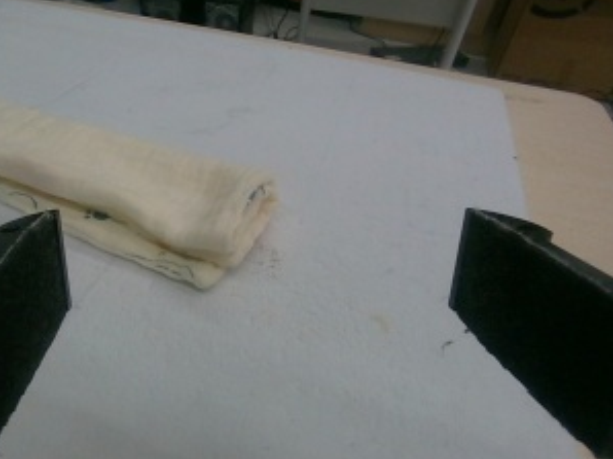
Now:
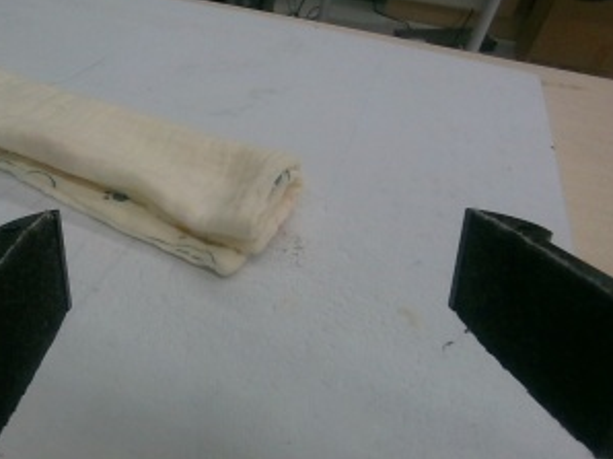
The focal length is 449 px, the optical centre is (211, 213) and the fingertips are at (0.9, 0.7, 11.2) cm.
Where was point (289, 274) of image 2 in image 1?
[265, 286]
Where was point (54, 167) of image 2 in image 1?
[35, 188]
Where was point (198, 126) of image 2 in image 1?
[177, 145]
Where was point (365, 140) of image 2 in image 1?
[337, 155]
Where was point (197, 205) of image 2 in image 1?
[175, 221]
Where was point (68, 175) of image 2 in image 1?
[49, 196]
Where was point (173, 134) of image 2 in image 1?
[152, 154]
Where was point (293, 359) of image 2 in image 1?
[270, 367]
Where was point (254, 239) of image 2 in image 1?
[230, 253]
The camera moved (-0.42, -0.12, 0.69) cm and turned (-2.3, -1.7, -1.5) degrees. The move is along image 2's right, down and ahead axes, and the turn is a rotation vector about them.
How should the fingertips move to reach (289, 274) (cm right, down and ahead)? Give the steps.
Same point in image 1: (265, 286)
Lens distortion: small
Corrected for the turn = (265, 286) rotated by (2.3, 1.7, 1.5) degrees = (277, 269)
Parallax in x = 277 − 289 = -12 px
Pixels from centre = 277 − 211 = 66 px
Depth = (focal length × move right − pixels from centre × move ahead) / parallax = (449 × (-0.42) − 66 × 0.69) / (-12) = (-188.58 − 45.54) / (-12) = -234.12 / (-12) = 19.5 cm
Right of the camera = (x − centre x) × depth / focal length = (289 − 211) × 19.5 / 449 = 3.4 cm
Down from the camera = (y − centre y) × depth / focal length = (274 − 213) × 19.5 / 449 = 2.6 cm
From the fingertips = (right, down, depth) − fingertips = (3.4, 2.6, 19.5) − (0.9, 0.7, 11.2) = (2.5, 1.9, 8.3) cm
Would closing now pinch that exact spot? no
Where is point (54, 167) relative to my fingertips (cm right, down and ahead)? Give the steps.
Same point in image 1: (35, 188)
Lens distortion: small
Corrected for the turn = (35, 188) rotated by (2.3, 1.7, 1.5) degrees = (51, 166)
Parallax in x = 51 − 54 = -3 px, too small to triangulate
Estimated depth ≈ 22.8 cm
Right of the camera = (x − centre x) × depth / focal length = (54 − 211) × 22.8 / 449 = -8.0 cm
Down from the camera = (y − centre y) × depth / focal length = (167 − 213) × 22.8 / 449 = -2.3 cm
From the fingertips = (right, down, depth) − fingertips = (-8.0, -2.3, 22.8) − (0.9, 0.7, 11.2) = (-8.9, -3.0, 11.6) cm
Would closing now pinch that exact spot? no
